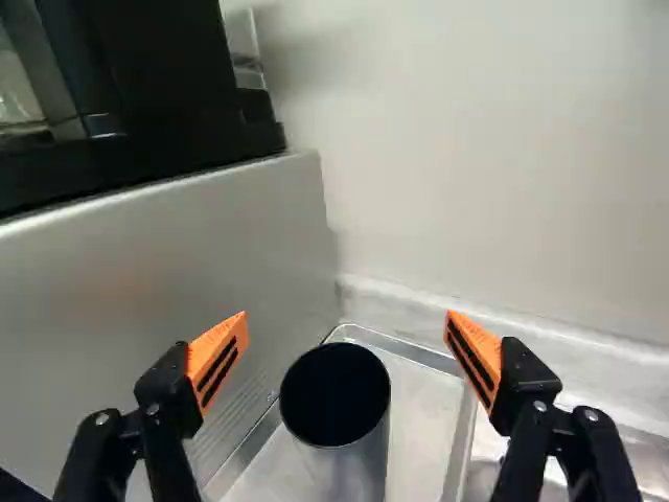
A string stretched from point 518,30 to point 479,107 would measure 0.069 m.
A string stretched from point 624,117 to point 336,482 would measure 0.405 m.
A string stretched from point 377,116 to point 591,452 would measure 0.361 m.
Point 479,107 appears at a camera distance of 0.275 m.
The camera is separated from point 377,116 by 0.332 m.
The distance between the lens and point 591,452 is 0.086 m.
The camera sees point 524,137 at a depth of 0.267 m.
